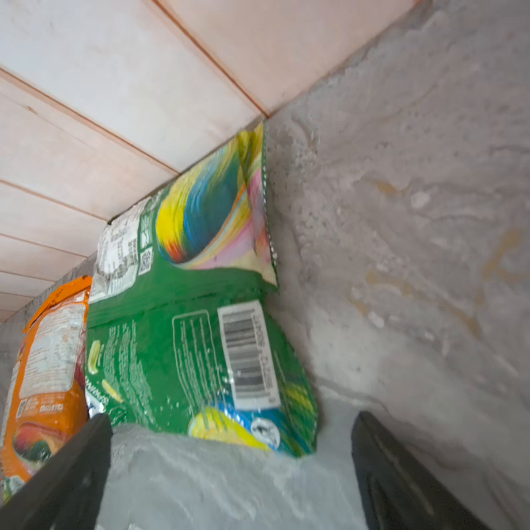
1. To line the orange-backed pouch at 46,414 up horizontally with the green snack pouch at 193,367 in the image, which way should it not slide, right or left?
a: right
b: left
b
2. A robot ignoring depth compares the image sizes of the green snack pouch at 193,367 and the orange-backed pouch at 46,414. Would it overestimate or underestimate the true size of the green snack pouch at 193,367 relative to the orange-backed pouch at 46,414?
a: overestimate
b: underestimate
a
3. On the horizontal interval spanning the centers of the orange-backed pouch at 46,414 and the green snack pouch at 193,367, which end, right or left, is the orange-backed pouch at 46,414 at?
a: right
b: left
b
